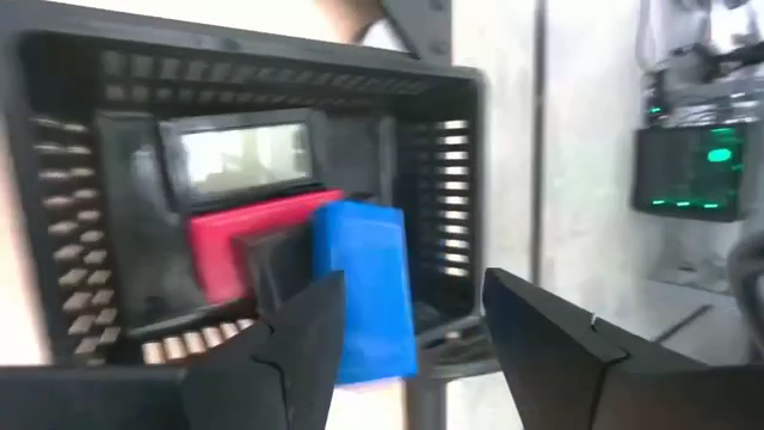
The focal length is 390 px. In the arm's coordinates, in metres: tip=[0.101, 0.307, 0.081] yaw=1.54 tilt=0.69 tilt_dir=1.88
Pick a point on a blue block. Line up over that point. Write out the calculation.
Blue block: at (363, 287)
Going straight down, the gripper lands at: (358, 264)
Offset right in the image ≈ 0.000 m
Offset up in the image ≈ -0.008 m
Image right, in the arm's axes = (cos(yaw), sin(yaw)) = (cos(1.54), sin(1.54)) = (0.031, 1.000)
Image up, in the arm's axes = (-sin(yaw), cos(yaw)) = (-1.000, 0.031)
Move = offset right × image right + offset up × image up = 0.000 × (0.031, 1.000) + (-0.008) × (-1.000, 0.031) = (0.008, 0.000) m
Goal = tip + move = (0.101, 0.307) + (0.008, 0.000) = (0.109, 0.307) m
Length of the move = √(0.008² + 0.000²) = 0.008 m
Lined up already (within 0.02 m)? 0.008 < 0.02, so yes
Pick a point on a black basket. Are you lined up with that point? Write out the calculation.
Black basket: at (72, 179)
Going straight down, the gripper lands at: (358, 264)
Offset right in the image ≈ -0.076 m
Offset up in the image ≈ 0.030 m
Image right, in the arm's axes = (cos(yaw), sin(yaw)) = (cos(1.54), sin(1.54)) = (0.031, 1.000)
Image up, in the arm's axes = (-sin(yaw), cos(yaw)) = (-1.000, 0.031)
Move = offset right × image right + offset up × image up = -0.076 × (0.031, 1.000) + 0.030 × (-1.000, 0.031) = (-0.032, -0.075) m
Goal = tip + move = (0.101, 0.307) + (-0.032, -0.075) = (0.069, 0.232) m
Length of the move = √((-0.032)² + (-0.075)²) = 0.082 m
Lined up (within 0.02 m)? 0.082 ≥ 0.02, so no
